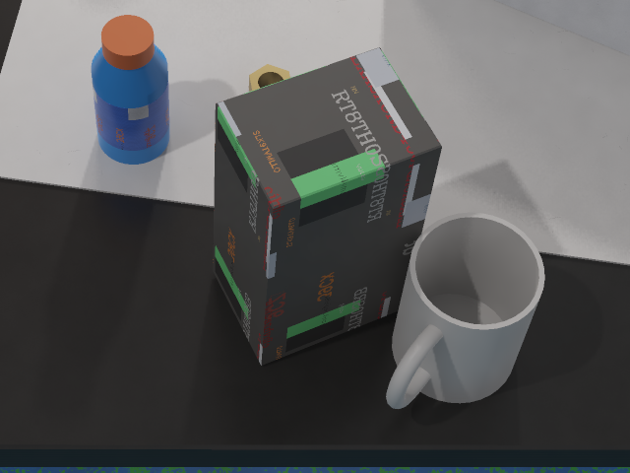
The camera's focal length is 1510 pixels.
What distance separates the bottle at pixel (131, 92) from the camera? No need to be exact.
87 centimeters.
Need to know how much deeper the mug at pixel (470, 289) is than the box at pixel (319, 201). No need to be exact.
15 centimeters.
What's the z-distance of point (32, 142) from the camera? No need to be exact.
93 centimeters.
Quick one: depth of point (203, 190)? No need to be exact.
92 centimeters.
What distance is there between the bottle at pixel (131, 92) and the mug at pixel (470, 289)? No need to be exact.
23 centimeters.
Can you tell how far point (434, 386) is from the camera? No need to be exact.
85 centimeters.
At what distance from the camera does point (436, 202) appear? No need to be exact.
93 centimeters.
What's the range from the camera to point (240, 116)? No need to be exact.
75 centimeters.
